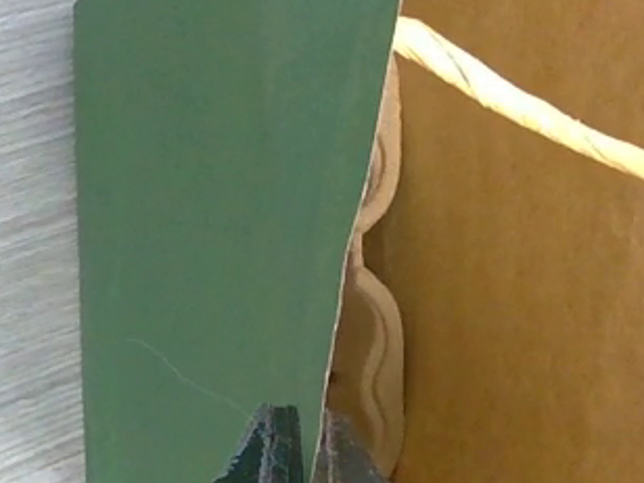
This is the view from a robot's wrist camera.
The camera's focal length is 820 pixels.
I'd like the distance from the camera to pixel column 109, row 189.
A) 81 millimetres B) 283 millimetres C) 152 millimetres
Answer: B
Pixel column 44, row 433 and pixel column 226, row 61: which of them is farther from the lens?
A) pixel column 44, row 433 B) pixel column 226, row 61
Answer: A
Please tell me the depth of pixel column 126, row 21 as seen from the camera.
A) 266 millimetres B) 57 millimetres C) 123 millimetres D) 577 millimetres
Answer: A
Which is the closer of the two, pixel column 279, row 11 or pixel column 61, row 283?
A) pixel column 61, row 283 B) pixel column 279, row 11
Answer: B
